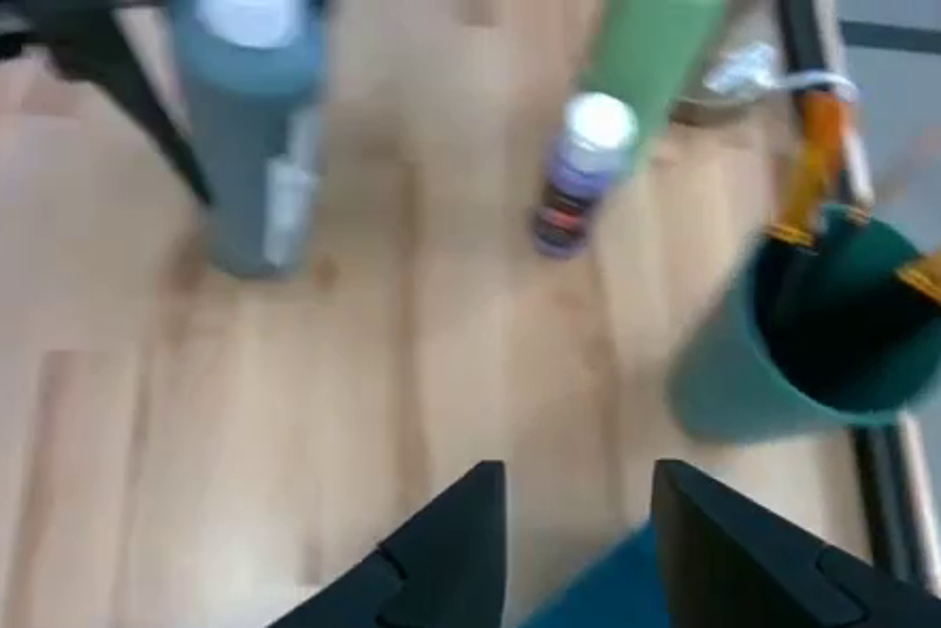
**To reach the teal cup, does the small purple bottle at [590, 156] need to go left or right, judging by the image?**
right

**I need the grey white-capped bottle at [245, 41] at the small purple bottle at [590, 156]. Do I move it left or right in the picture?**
right

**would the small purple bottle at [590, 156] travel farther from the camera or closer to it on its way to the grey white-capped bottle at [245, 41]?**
closer

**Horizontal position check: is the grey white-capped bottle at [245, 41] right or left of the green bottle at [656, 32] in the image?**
left

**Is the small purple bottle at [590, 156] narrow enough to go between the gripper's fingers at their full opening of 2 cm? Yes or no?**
no

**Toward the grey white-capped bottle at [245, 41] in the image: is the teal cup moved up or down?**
up

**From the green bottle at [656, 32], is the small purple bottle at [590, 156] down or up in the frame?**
down

